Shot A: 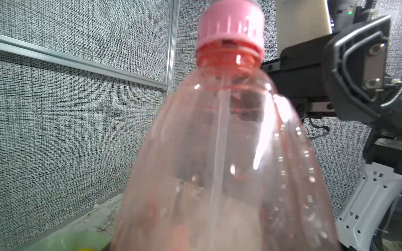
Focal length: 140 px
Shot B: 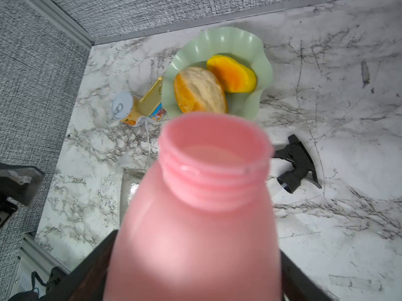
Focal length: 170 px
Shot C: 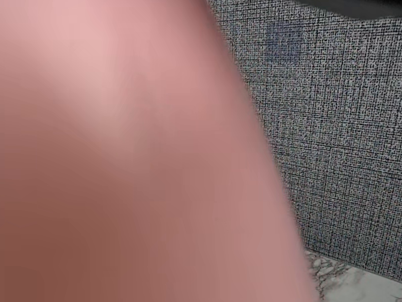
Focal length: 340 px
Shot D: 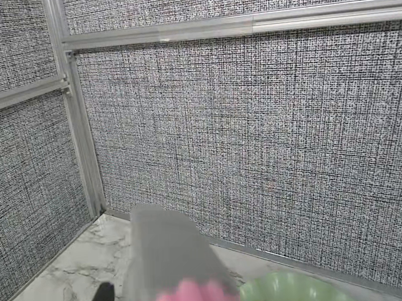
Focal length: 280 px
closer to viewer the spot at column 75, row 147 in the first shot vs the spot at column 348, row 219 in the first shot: The spot at column 348, row 219 in the first shot
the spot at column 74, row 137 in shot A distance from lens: 17.1 inches
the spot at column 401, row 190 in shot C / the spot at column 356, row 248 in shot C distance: 5.2 inches
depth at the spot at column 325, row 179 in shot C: 26.8 inches
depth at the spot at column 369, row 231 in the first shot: 12.1 inches
